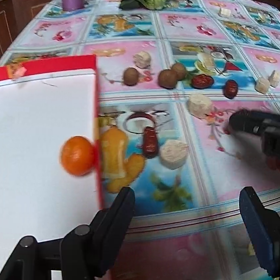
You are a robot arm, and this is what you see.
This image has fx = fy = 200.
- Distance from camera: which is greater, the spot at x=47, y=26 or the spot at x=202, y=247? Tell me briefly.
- The spot at x=47, y=26 is further.
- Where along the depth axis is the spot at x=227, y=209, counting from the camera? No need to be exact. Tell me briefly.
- The spot at x=227, y=209 sits about 16 cm away.
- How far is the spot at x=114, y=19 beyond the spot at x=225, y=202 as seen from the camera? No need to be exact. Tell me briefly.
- About 22 cm further away.
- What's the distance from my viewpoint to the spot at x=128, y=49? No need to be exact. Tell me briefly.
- Depth: 30 cm.
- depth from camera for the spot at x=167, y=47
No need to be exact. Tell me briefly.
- Around 31 cm.
